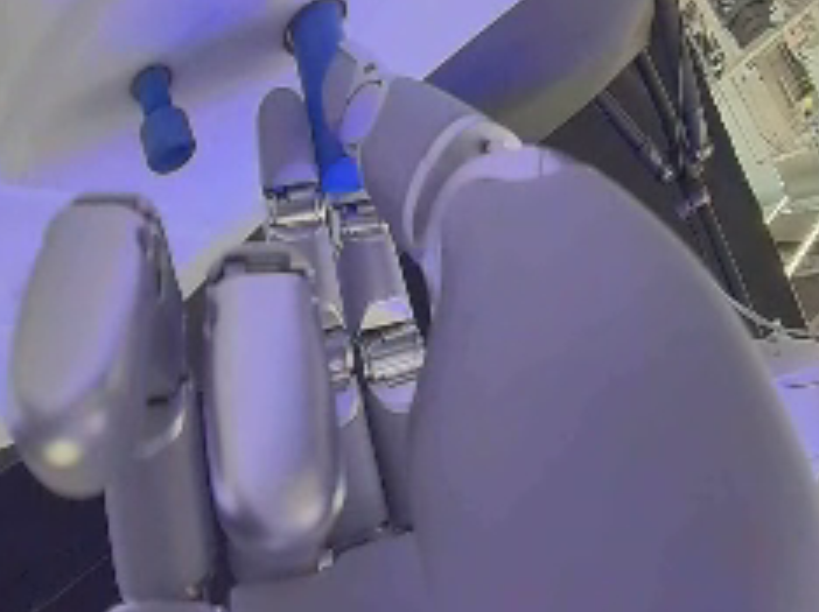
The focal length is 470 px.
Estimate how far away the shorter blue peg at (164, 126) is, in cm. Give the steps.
True span ≈ 2.4 cm
Opposite edges: (149, 64), (175, 169)
Apparent span = sqrt((175 - 149)^2 + (169 - 64)^2) = 108 px
Distance from the camera = focal length * true span / apparent span = 470 * 2.4 / 108 = 10.4 cm
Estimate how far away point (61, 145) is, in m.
0.098
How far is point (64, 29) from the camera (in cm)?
7.6
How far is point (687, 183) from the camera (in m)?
0.652
